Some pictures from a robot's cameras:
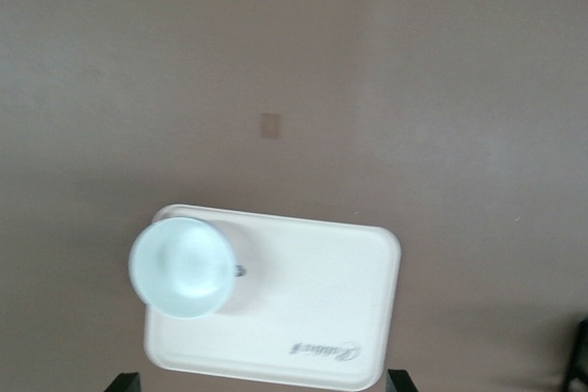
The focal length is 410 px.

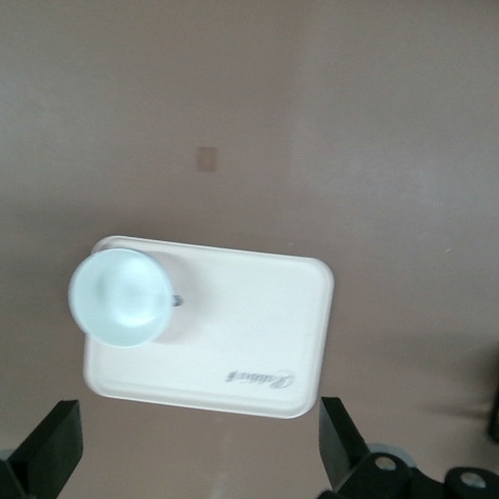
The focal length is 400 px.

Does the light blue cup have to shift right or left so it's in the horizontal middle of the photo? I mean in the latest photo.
right
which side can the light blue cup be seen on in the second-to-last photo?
left
